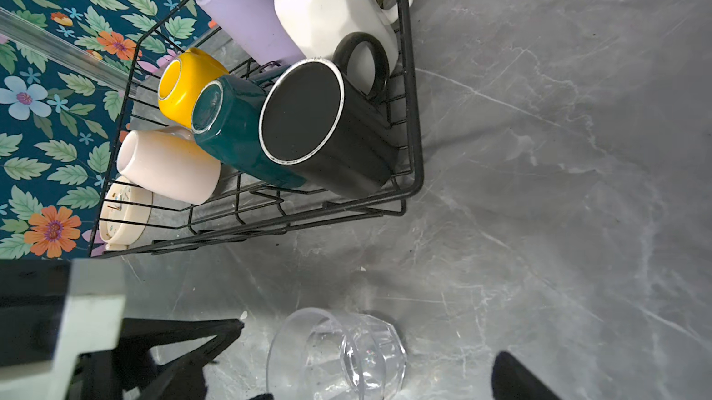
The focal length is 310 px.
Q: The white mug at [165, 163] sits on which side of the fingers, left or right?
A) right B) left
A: B
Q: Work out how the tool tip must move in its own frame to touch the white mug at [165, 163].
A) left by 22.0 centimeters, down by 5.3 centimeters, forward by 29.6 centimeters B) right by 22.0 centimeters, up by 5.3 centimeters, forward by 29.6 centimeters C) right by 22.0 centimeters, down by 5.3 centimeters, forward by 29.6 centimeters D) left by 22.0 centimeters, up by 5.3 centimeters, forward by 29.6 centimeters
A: A
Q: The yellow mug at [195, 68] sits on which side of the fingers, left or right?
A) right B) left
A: B
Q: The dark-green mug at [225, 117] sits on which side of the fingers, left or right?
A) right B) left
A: B
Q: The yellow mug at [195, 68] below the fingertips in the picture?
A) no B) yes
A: A
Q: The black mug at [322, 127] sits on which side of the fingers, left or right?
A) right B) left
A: B
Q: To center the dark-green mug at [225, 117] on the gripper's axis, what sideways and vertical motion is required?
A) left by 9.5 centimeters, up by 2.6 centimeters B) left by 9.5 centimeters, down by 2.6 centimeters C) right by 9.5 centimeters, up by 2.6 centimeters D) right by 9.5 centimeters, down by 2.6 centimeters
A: A
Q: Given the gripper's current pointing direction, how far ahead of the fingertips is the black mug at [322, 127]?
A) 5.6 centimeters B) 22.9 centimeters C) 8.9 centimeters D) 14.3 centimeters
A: D
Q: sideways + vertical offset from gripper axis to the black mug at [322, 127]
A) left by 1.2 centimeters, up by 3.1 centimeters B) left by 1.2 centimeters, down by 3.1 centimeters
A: A
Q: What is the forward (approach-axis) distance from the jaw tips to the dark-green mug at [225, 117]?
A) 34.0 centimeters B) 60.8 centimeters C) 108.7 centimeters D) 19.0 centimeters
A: D
